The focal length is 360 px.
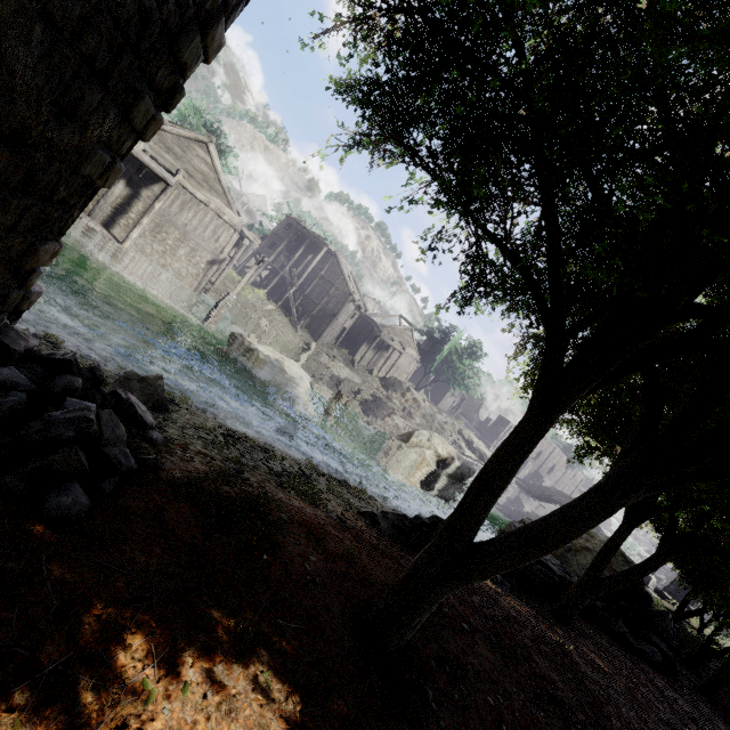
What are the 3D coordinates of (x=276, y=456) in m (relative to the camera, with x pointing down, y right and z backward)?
(2.49, -2.40, -9.91)

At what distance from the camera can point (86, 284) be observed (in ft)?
52.4

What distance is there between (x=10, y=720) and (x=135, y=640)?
772mm

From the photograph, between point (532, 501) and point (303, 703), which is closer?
point (303, 703)

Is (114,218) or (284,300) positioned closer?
(114,218)

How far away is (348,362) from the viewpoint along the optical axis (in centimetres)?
4278

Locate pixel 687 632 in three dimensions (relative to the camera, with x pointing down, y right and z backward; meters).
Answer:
(19.16, 23.08, -26.14)

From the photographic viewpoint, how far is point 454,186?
15.1ft

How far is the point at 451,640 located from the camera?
552 centimetres

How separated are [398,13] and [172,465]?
653 cm

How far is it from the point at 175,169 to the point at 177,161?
82cm

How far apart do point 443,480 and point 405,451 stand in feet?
16.3

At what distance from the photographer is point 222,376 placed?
16906 millimetres

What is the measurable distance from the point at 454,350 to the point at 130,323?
47.6 metres

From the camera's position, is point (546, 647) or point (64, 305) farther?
point (64, 305)

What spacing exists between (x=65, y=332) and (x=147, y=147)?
16933 millimetres

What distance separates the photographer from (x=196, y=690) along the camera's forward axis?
2684 mm

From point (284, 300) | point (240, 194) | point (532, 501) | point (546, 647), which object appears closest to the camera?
point (546, 647)

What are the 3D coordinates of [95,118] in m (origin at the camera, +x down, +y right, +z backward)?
(-2.37, -2.59, -3.50)

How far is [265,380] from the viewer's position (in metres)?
19.4

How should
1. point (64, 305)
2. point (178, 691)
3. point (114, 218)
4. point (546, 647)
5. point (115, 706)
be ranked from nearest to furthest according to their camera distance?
point (115, 706)
point (178, 691)
point (546, 647)
point (64, 305)
point (114, 218)

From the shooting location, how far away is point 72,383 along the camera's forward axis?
15.1ft

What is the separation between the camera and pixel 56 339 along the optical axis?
27.3 feet
